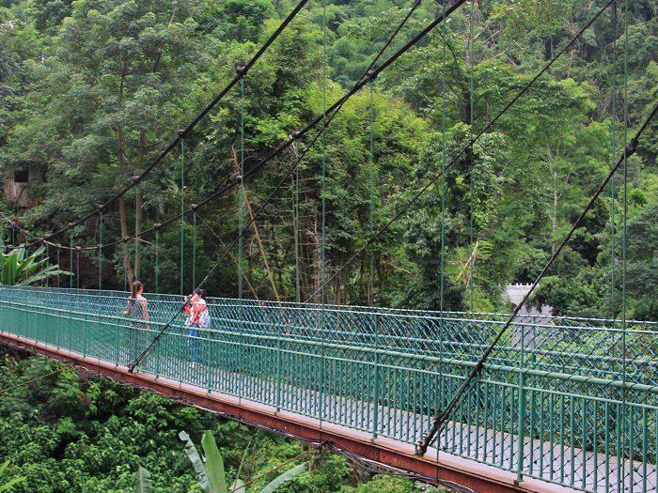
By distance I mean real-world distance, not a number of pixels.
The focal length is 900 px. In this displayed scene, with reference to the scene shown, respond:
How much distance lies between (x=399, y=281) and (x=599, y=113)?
450 inches

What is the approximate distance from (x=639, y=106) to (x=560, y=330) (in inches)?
817

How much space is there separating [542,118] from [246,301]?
9525 mm

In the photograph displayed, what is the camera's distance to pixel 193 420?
48.4ft

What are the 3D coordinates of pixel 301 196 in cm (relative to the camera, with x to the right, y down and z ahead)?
(-59, -105, 1898)

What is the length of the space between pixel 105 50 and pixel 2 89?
24.6 feet

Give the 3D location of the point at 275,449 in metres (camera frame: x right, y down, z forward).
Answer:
(-0.78, 2.99, 13.22)

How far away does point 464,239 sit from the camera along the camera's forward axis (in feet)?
56.1

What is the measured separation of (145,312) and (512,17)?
11.7 metres

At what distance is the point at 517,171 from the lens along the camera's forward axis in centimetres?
1961

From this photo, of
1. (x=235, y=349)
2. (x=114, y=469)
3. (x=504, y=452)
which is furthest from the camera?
(x=114, y=469)

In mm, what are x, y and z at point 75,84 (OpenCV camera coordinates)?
(-5772, -3706, 20254)

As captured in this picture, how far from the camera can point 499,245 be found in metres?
19.2

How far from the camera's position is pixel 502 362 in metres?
5.75

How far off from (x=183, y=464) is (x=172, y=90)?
9707mm

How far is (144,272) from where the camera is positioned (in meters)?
21.6

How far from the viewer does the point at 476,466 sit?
4964 mm

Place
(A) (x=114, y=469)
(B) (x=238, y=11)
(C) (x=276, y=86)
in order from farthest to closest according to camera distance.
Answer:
(B) (x=238, y=11) → (C) (x=276, y=86) → (A) (x=114, y=469)

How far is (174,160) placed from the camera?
20.9 m

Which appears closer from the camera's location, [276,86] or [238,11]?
[276,86]

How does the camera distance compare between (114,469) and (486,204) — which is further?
(486,204)

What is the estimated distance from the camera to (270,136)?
18.3 meters
